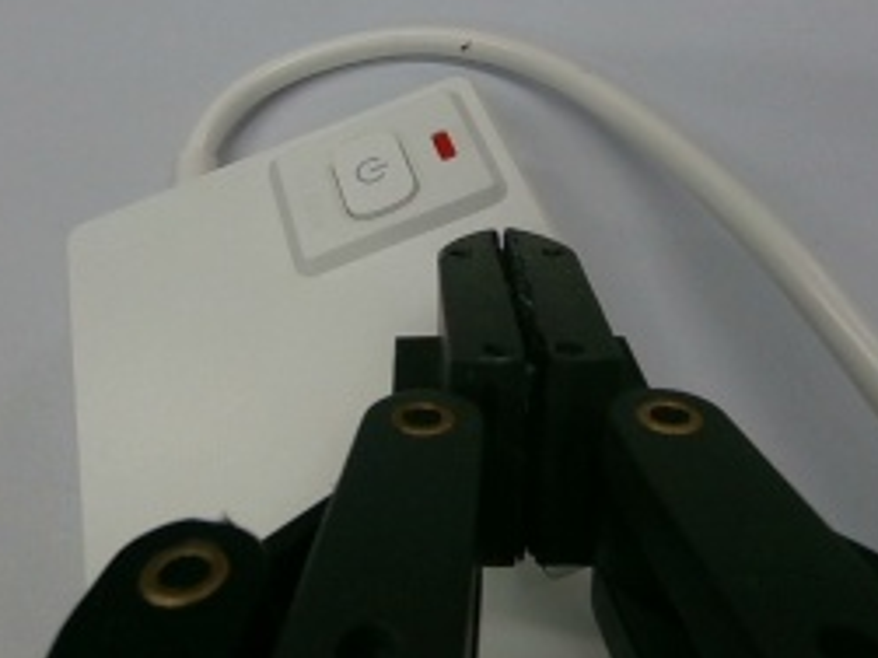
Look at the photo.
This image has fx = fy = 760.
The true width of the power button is 0.012m.
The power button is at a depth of 0.136m.
